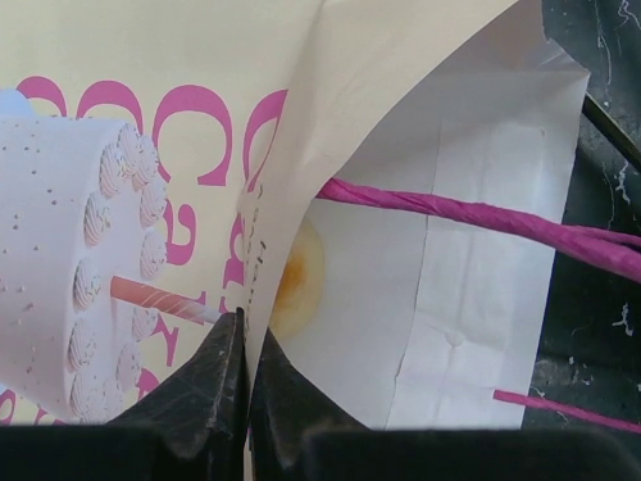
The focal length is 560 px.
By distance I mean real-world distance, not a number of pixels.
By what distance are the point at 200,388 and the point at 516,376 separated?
0.227m

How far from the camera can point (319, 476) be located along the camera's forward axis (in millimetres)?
33

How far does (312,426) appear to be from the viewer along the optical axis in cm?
3.4

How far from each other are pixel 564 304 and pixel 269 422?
0.819 ft

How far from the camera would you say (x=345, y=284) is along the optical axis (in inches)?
10.73

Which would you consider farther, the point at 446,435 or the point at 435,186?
the point at 435,186

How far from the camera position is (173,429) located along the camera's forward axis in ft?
0.239

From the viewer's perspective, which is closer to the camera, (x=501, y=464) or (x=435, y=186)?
(x=501, y=464)

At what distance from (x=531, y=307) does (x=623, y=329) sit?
1.91 inches

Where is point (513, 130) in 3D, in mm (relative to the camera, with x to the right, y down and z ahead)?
(83, -48, 256)

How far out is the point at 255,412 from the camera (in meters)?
0.081

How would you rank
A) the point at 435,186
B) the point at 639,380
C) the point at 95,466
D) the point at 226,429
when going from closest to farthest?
the point at 95,466 → the point at 226,429 → the point at 435,186 → the point at 639,380

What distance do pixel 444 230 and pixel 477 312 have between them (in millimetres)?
44

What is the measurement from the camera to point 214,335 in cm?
12.1

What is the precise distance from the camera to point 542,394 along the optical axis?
295 mm

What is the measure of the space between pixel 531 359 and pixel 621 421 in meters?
0.056

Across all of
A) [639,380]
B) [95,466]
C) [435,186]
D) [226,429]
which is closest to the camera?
[95,466]

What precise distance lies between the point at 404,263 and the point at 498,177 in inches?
2.24

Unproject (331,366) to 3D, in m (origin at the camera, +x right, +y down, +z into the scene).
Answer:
(0.005, 0.060, 0.264)

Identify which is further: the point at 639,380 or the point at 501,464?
the point at 639,380

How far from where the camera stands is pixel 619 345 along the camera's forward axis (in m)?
0.290

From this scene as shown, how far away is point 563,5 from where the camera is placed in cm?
28.9

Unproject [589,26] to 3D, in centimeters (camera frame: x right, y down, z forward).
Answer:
(12.9, -10.4, 28.8)
